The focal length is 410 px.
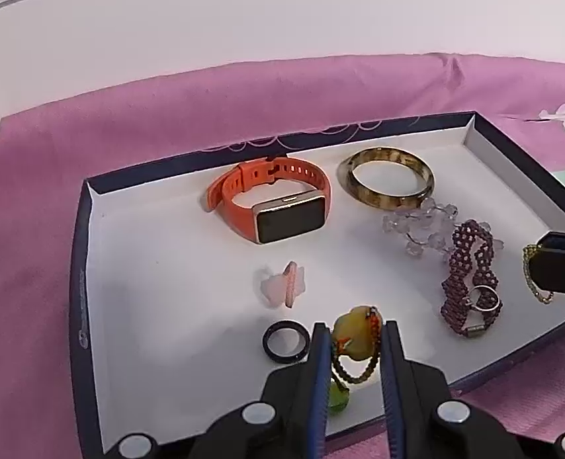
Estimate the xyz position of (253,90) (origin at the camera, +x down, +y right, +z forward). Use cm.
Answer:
(-11.5, -2.7, 32.5)

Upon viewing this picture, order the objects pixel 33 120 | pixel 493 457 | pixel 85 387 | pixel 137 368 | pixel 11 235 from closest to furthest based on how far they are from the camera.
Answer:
pixel 493 457, pixel 85 387, pixel 137 368, pixel 11 235, pixel 33 120

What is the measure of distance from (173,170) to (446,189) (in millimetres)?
186

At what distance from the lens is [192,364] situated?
17.9cm

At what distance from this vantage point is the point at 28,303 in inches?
8.05

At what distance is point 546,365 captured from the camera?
168 mm

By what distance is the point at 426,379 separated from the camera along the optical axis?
0.088m

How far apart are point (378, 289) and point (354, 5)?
0.253m

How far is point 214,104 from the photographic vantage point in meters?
0.321

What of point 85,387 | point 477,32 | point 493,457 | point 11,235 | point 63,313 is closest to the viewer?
point 493,457

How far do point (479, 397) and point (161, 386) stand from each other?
0.147 meters

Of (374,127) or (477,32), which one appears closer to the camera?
(374,127)

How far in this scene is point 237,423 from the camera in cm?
7.8

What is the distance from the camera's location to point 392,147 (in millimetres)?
293

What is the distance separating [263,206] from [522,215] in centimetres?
18.0

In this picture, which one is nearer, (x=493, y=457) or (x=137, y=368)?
(x=493, y=457)

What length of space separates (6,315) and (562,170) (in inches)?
16.92

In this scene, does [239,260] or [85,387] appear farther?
[239,260]

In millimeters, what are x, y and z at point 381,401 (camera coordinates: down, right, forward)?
(76, 42, 164)

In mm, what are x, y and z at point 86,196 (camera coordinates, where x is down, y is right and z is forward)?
(-20, -122, 230)

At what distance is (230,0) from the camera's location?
28.8 cm

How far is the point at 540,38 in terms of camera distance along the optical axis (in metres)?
0.379

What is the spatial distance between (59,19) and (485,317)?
359 mm
